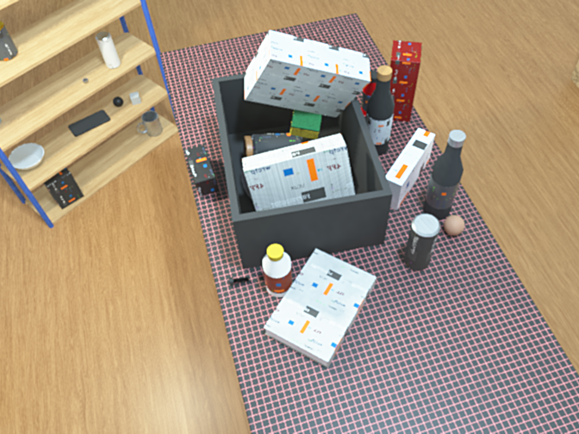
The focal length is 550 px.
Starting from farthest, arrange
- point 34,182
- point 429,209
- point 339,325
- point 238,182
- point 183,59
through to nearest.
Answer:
point 34,182 → point 183,59 → point 238,182 → point 429,209 → point 339,325

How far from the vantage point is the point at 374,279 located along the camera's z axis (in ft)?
3.526

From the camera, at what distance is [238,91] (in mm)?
1258

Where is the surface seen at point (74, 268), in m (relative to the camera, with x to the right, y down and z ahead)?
(-0.818, 0.195, 2.128)

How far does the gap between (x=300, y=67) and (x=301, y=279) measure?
1.347 feet

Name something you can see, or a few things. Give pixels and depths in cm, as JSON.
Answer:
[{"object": "bottle", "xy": [445, 178], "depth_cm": 107.5}, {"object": "ball", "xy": [454, 225], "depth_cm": 113.0}, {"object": "box", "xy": [300, 174], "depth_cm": 107.3}]

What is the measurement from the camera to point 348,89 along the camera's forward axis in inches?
44.54

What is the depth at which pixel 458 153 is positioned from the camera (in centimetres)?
103.7

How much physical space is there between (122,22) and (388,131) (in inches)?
56.45

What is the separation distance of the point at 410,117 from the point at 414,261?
16.89 inches

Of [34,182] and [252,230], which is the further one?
[34,182]

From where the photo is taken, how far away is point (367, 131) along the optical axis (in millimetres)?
1117

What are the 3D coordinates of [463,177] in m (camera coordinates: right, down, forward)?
(0.733, -0.165, 2.299)

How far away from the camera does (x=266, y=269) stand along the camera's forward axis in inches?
40.41

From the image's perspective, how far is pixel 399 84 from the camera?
127.5 centimetres

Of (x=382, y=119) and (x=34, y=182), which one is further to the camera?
(x=34, y=182)

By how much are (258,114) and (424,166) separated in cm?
41.3

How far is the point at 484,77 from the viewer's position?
2.657 m
